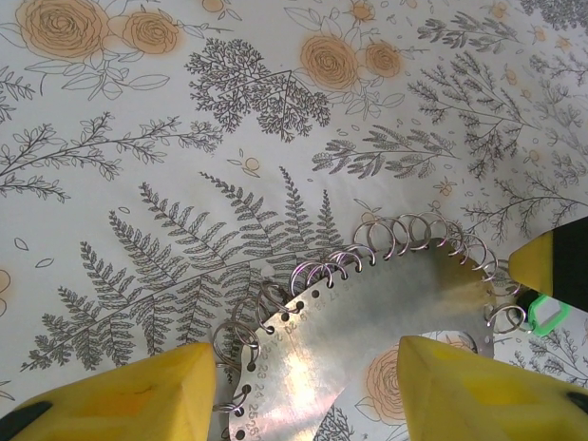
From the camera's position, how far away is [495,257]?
240mm

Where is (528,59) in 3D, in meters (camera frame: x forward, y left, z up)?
(0.305, -0.197, 0.135)

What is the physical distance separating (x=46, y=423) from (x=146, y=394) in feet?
0.054

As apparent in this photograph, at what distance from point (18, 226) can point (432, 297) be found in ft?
0.698

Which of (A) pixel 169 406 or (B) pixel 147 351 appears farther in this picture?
(B) pixel 147 351

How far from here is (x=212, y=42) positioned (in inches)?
8.34

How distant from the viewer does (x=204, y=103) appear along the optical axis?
20.1 cm

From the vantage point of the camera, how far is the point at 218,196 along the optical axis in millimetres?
191

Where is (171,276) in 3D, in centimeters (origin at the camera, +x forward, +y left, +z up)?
(17.4, 5.7, -2.6)

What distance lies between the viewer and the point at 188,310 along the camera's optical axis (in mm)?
173

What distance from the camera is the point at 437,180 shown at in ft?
0.788

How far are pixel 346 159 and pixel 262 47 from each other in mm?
84

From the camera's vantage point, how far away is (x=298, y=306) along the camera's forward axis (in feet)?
0.618

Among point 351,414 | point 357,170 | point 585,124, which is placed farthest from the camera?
point 585,124

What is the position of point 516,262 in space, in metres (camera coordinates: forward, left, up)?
(0.214, -0.131, -0.025)

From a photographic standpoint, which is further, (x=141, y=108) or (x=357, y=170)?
(x=357, y=170)

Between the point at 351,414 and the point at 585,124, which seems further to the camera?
the point at 585,124

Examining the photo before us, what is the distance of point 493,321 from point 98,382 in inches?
8.90

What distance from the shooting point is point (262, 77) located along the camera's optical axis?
21.7cm

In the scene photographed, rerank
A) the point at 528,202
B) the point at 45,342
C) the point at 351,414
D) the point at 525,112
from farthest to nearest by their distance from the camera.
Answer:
the point at 525,112, the point at 528,202, the point at 351,414, the point at 45,342

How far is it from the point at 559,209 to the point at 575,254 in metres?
0.110

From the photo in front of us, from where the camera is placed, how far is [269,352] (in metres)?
0.179
